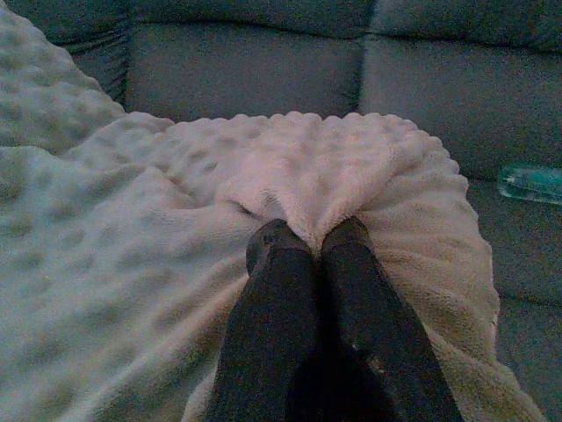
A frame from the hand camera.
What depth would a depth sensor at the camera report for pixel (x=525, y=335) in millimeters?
419mm

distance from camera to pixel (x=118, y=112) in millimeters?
223mm

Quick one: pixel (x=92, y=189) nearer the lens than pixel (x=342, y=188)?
no

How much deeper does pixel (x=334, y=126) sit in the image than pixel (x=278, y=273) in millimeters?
125mm

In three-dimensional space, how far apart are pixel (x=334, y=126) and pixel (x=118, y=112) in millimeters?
135mm

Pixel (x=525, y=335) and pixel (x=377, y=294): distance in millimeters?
467mm

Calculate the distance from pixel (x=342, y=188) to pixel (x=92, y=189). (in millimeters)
97mm

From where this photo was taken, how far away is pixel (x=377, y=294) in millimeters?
65mm

